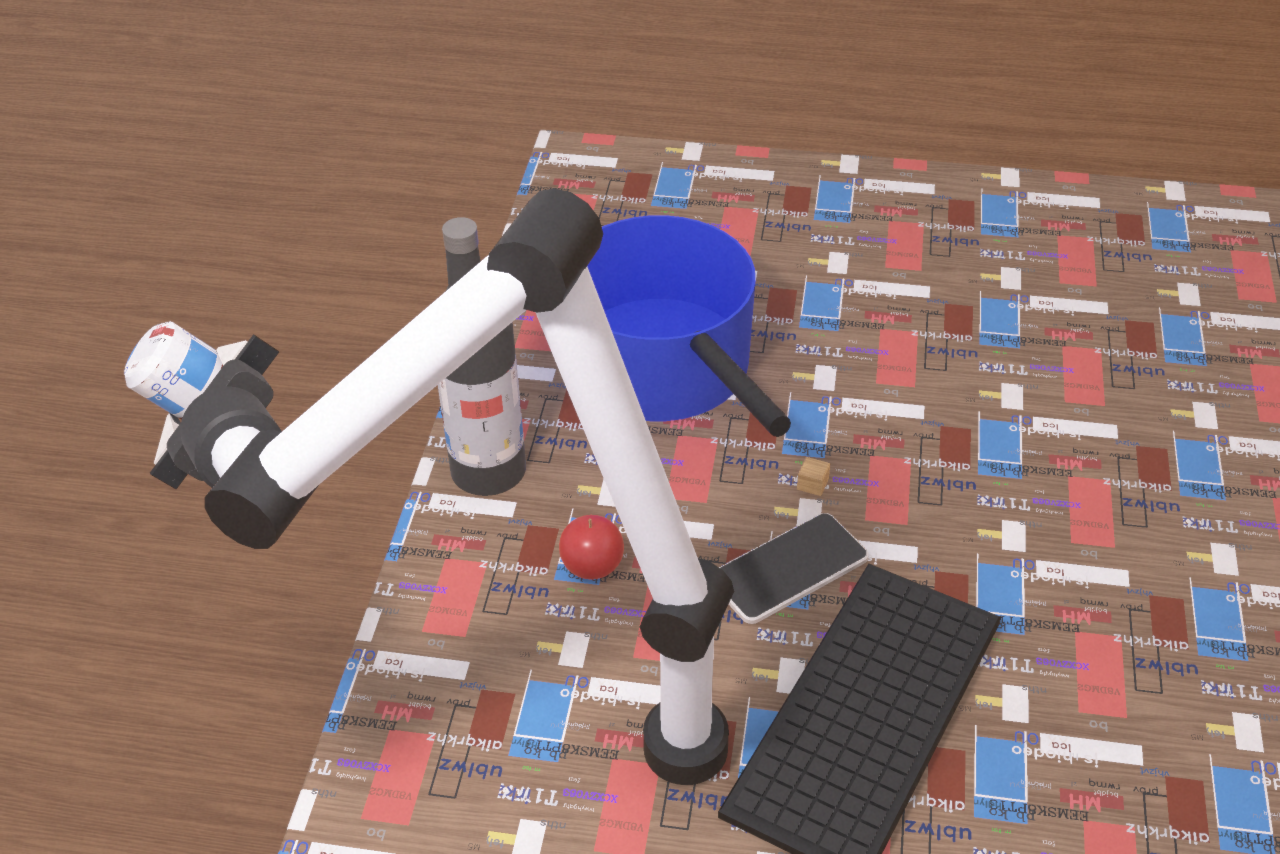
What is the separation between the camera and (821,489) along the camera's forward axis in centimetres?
151.9

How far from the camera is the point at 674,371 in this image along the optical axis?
1.555 meters

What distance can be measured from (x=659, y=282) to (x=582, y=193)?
0.224 m

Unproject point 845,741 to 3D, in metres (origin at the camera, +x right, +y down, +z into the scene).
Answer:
(0.172, 0.264, 1.307)

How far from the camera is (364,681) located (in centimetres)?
137.8

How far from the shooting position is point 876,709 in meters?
1.329

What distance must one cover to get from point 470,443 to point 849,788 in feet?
1.581

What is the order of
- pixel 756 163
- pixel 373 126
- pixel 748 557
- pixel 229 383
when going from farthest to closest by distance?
pixel 373 126, pixel 756 163, pixel 748 557, pixel 229 383

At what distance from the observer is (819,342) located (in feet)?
5.538

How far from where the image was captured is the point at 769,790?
1.275m

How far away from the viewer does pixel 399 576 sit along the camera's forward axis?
146.3cm

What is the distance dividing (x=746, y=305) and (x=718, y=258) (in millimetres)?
123

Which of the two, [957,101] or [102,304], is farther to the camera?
[957,101]

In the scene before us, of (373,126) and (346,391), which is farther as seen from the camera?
(373,126)

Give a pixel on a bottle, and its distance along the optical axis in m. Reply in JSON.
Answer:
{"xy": [481, 393], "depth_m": 1.438}

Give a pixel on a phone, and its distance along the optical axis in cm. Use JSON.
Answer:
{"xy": [792, 567], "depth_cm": 145.3}

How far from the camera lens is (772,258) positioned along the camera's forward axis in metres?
1.791

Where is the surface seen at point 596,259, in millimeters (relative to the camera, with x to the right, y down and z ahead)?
(-47, -179, 1668)

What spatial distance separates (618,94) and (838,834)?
96.11 inches
